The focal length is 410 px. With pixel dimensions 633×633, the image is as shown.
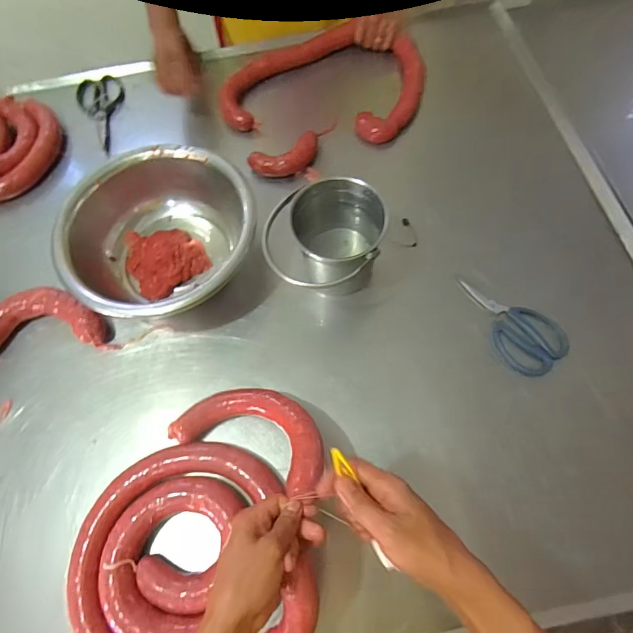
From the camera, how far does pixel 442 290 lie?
64.0 cm

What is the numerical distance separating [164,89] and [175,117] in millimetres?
98

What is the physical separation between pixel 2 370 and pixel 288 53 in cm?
76.5

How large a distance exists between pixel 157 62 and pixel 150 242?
13.13 inches

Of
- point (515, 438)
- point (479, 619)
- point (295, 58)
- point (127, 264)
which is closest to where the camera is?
point (479, 619)

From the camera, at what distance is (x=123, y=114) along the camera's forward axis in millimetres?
836

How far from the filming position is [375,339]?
25.23 inches

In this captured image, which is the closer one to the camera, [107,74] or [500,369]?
[500,369]

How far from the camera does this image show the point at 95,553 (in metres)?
0.505

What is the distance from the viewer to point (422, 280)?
0.645m

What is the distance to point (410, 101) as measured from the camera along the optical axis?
2.517ft

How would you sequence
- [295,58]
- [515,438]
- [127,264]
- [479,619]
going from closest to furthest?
1. [479,619]
2. [515,438]
3. [127,264]
4. [295,58]

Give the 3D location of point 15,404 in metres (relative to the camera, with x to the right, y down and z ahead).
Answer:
(-0.462, 0.135, 0.635)

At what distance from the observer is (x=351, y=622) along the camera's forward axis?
494 mm

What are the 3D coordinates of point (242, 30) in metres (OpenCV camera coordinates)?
(-0.173, -0.669, 0.970)

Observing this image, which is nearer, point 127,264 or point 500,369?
point 500,369

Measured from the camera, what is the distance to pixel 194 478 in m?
0.545

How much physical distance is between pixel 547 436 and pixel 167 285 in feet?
1.996

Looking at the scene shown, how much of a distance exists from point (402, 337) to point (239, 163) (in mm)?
490

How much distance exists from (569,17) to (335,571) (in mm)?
2508

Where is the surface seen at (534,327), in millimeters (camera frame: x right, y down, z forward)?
(322, 16, 613)

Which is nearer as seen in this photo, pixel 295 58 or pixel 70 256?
pixel 70 256

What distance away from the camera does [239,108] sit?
2.648ft
